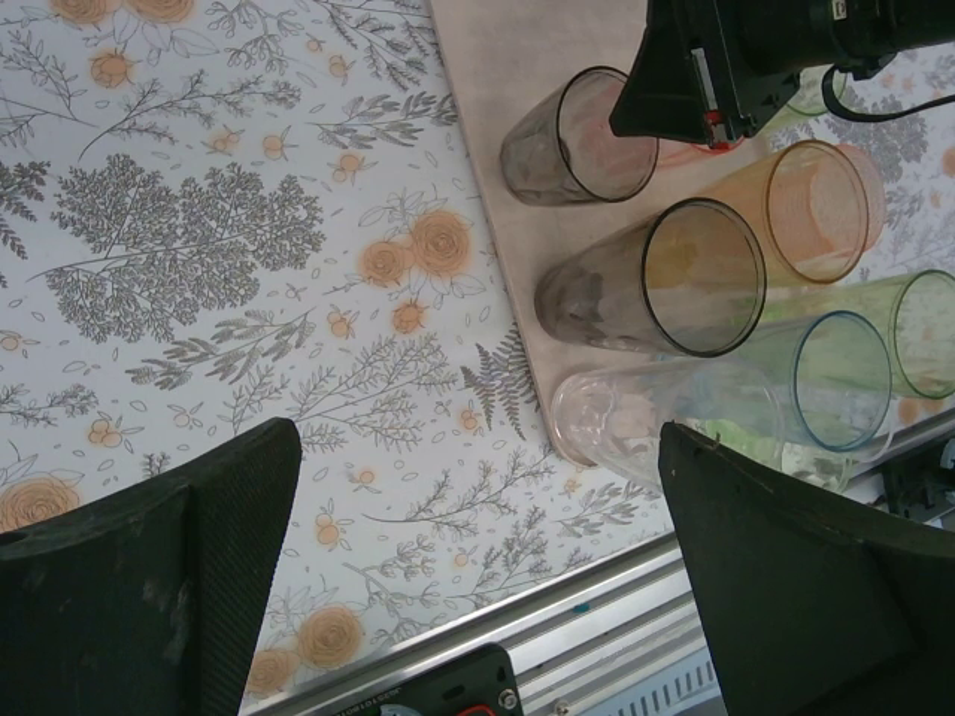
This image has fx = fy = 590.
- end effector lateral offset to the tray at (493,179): Right: 0.4in
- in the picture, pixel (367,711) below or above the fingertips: Below
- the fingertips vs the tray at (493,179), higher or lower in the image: Lower
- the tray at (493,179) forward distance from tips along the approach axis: 11.0in
